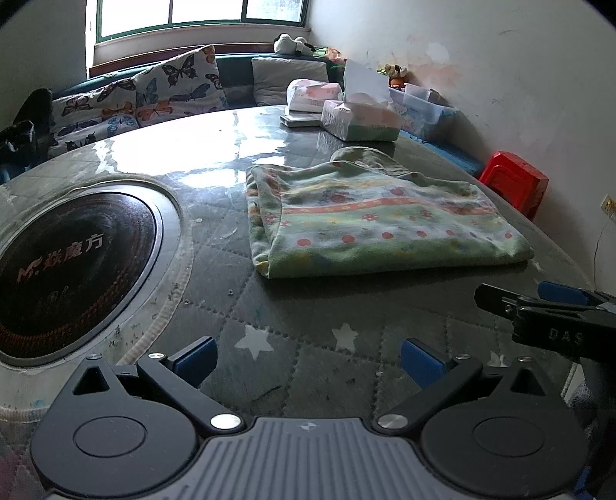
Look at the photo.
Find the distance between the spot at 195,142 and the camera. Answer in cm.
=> 39 cm
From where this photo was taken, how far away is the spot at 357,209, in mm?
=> 254 mm
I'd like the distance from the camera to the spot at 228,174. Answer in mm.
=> 322 mm
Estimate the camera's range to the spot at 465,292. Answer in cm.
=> 23 cm
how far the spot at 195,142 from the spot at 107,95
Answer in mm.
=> 1526 mm
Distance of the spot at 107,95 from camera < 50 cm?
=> No
